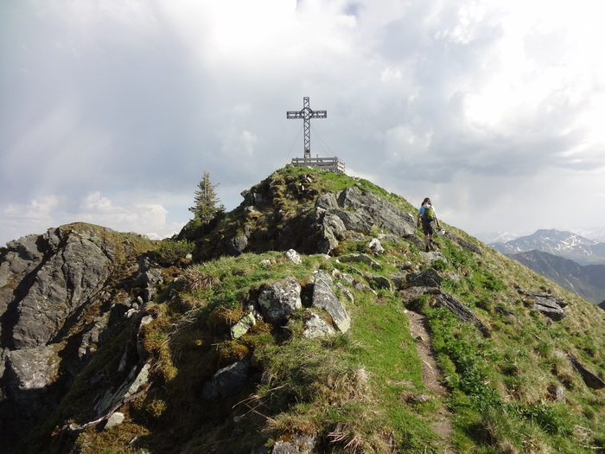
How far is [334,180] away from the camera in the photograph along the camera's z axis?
4028 cm

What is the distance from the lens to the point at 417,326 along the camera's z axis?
13.4 metres

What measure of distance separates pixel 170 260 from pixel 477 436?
41230mm

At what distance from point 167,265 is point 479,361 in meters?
40.0

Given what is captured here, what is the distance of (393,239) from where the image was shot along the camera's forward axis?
25.7m

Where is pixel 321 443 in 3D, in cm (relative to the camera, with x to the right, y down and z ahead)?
(40, 440, 614)

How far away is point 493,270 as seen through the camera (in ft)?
88.8

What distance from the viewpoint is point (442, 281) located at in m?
18.0

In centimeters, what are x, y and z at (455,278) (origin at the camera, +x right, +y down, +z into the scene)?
(1000, 340, 1975)

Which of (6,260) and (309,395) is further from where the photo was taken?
(6,260)

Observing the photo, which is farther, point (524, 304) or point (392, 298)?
point (524, 304)

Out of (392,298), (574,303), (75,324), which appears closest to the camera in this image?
(392,298)

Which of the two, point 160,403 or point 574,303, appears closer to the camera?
point 160,403

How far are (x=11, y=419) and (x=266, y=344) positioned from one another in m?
39.8

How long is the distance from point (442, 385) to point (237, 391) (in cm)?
622

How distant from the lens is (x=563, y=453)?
284 inches

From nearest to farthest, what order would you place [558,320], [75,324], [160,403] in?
[160,403]
[558,320]
[75,324]

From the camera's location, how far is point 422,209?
74.5 feet

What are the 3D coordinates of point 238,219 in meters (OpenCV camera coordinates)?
(-8.53, -1.04, 40.44)

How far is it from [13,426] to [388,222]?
4350 centimetres

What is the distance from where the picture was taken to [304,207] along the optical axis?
33031 mm

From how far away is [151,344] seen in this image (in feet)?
33.2

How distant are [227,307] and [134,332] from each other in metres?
3.95
